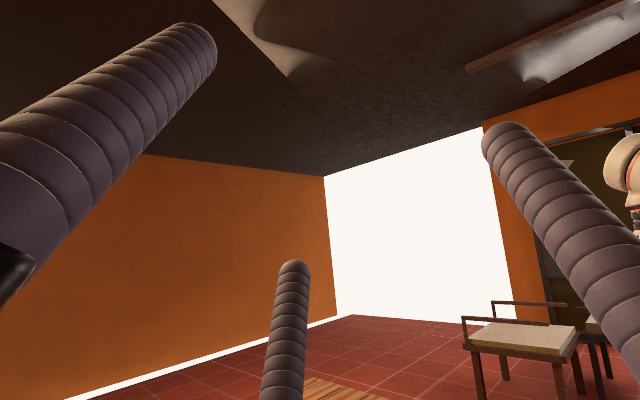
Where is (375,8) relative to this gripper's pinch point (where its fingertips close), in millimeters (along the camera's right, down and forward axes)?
(388, -1343, 2188)

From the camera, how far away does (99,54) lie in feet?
8.309

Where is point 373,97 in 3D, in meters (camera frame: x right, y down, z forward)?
(0.607, -1.163, 3.725)

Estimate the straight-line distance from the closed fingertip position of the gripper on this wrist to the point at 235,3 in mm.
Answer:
2453

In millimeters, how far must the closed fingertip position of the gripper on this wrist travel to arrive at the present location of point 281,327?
73

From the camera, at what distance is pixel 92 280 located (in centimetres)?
414.1

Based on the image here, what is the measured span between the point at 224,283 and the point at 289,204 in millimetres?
2032

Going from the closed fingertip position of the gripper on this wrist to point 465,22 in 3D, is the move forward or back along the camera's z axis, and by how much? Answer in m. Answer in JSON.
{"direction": "forward", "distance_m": 2.435}

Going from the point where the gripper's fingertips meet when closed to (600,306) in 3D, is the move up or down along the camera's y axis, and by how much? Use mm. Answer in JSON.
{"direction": "down", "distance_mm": 37}

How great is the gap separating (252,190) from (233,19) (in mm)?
3977

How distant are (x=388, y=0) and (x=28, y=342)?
4931mm

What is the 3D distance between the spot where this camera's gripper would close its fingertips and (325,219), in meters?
7.170

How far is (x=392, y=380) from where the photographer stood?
3.410 m

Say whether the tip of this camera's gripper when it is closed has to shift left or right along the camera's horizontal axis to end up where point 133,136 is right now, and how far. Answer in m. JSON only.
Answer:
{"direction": "left", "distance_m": 0.040}

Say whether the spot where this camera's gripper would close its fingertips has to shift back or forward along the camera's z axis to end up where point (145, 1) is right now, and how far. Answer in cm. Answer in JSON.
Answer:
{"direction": "forward", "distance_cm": 193.1}

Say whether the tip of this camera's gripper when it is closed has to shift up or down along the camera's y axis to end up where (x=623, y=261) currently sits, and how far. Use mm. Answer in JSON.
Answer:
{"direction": "down", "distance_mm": 27}

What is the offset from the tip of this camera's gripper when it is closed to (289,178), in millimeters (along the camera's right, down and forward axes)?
(-633, -428, 6622)

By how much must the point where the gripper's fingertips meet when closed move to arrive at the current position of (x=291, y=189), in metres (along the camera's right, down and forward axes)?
(-0.591, -0.201, 6.607)

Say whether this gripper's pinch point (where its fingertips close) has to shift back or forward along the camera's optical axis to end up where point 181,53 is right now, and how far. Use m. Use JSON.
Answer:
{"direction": "back", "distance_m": 0.056}

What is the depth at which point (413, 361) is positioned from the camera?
3892 mm
